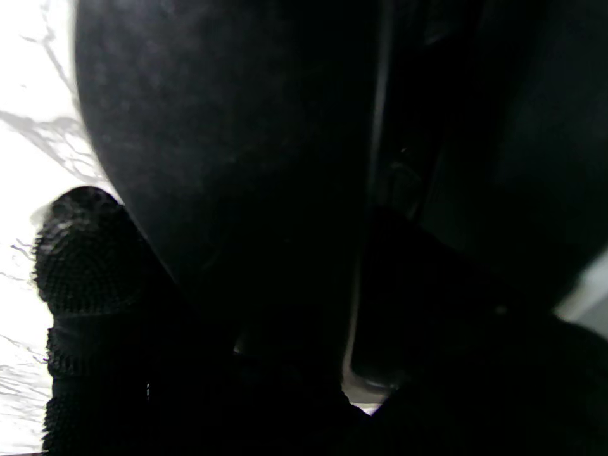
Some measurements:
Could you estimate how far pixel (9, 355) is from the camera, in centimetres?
around 19.9 cm
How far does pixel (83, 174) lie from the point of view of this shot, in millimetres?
around 109 mm
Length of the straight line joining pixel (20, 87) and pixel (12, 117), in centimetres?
around 1.1 cm
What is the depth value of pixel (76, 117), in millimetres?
around 95 mm
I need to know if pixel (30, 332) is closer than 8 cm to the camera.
no
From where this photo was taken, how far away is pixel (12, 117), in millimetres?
around 91 mm
